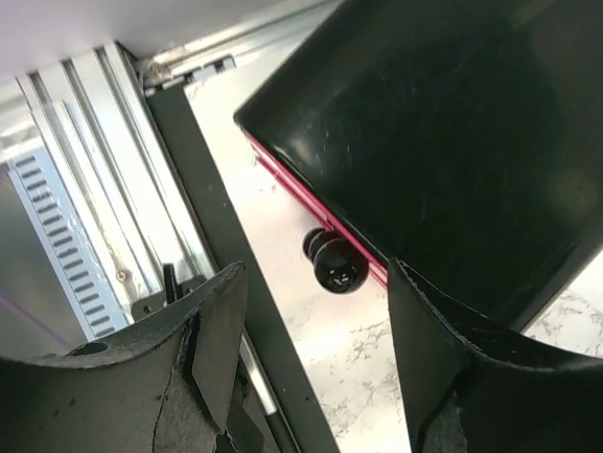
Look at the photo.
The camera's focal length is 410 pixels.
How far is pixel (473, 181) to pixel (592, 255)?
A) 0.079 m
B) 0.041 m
A

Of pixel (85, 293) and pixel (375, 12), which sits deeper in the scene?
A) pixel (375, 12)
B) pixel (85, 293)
B

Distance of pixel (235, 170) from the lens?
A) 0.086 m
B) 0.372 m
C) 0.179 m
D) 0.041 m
B

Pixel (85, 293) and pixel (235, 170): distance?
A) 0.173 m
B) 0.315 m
A

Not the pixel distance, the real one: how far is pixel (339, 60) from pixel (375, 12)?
0.029 m

